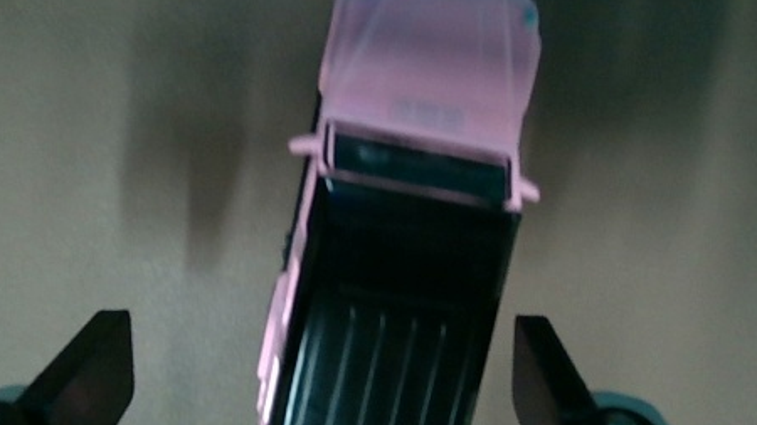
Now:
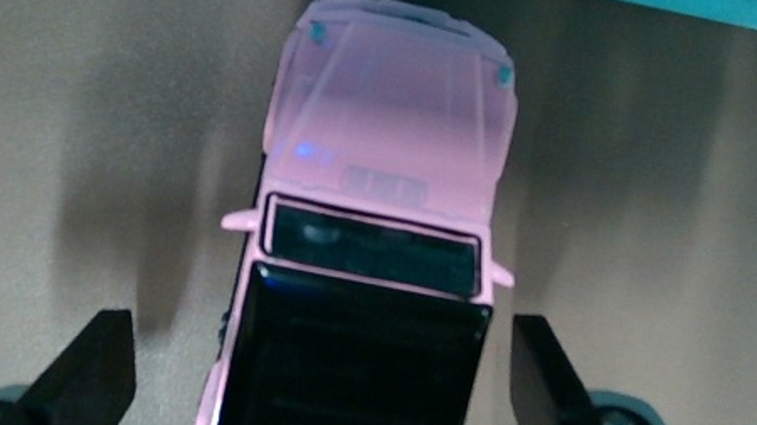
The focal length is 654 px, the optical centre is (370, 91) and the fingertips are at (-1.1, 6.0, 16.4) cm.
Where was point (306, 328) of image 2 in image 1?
[362, 231]
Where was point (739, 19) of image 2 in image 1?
out of view
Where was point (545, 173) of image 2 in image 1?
[558, 111]
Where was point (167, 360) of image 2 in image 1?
[236, 276]
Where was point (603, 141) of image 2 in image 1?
[613, 81]
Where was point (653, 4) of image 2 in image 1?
out of view
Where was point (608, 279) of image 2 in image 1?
[614, 214]
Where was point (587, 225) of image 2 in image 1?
[596, 159]
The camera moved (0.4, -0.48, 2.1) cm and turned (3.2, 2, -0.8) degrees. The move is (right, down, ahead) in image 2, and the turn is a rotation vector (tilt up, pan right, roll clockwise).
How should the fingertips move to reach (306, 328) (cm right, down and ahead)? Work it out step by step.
Match in image 1: (362, 231)
Lens distortion: small
Corrected for the turn = (362, 231) rotated by (-3.2, -2, 0.8) degrees = (337, 270)
Disparity in y = 270 - 328 = -58 px
Pixels from centre = 270 - 91 = 179 px
Depth = (focal length * move down - pixels from centre * move ahead) / disparity = (654 * (-0.48) - 179 * 2.1) / (-58) = (-313.92 - 375.9) / (-58) = -689.82 / (-58) = 11.9 cm
Right of the camera = (x - centre x) * depth / focal length = (306 - 370) * 11.9 / 654 = -1.2 cm
Down from the camera = (y - centre y) * depth / focal length = (328 - 91) * 11.9 / 654 = 4.3 cm
Offset = (right, down, depth) - fingertips = (-1.2, 4.3, 11.9) - (-1.1, 6.0, 16.4) = (-0.1, -1.7, -4.5) cm
If I closed now, would that point be between the fingertips? no
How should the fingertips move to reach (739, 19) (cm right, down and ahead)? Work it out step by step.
Match in image 1: out of view, so can't triangulate
Depth by eye: about 16.0 cm
Right of the camera = (x - centre x) * depth / focal length = (739 - 370) * 16.0 / 654 = 9.0 cm
Down from the camera = (y - centre y) * depth / focal length = (19 - 91) * 16.0 / 654 = -1.8 cm
Offset = (right, down, depth) - fingertips = (9.0, -1.8, 16.0) - (-1.1, 6.0, 16.4) = (10.1, -7.8, -0.4) cm
If I closed now, would that point be between the fingertips? no
